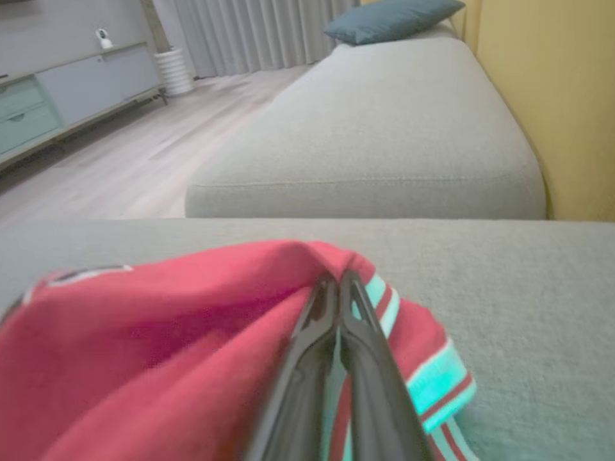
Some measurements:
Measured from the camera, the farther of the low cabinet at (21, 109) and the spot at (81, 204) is the low cabinet at (21, 109).
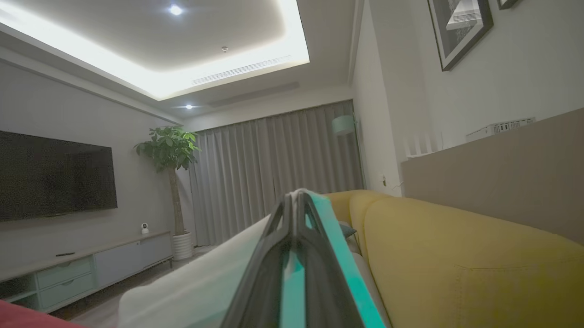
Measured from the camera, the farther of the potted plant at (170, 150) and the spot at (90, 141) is the potted plant at (170, 150).
